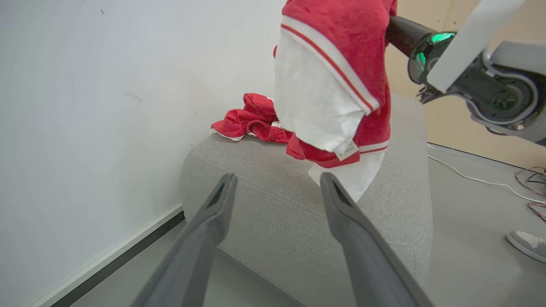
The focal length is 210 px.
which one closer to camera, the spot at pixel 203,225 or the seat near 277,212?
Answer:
spot at pixel 203,225
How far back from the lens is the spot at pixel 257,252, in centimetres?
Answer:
44.0
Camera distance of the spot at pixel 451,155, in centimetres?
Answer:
133.8
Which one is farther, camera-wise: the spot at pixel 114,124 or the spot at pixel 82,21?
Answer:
spot at pixel 114,124
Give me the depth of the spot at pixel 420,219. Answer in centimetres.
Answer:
35.5
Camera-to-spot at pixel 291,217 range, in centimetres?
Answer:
38.5
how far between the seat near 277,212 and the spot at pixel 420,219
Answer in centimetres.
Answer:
25.2
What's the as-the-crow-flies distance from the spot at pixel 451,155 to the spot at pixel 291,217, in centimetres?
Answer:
149.1
